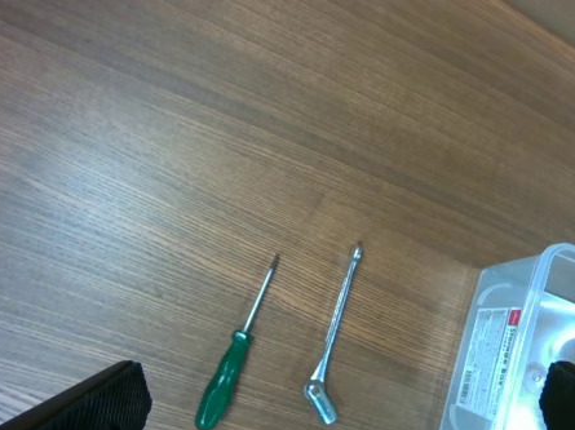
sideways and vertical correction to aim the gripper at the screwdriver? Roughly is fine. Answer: left 0.10 m, down 0.17 m
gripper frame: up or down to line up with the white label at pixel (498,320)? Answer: down
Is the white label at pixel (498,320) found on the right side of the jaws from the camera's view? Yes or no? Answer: yes
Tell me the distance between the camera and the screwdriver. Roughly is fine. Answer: 0.30 m
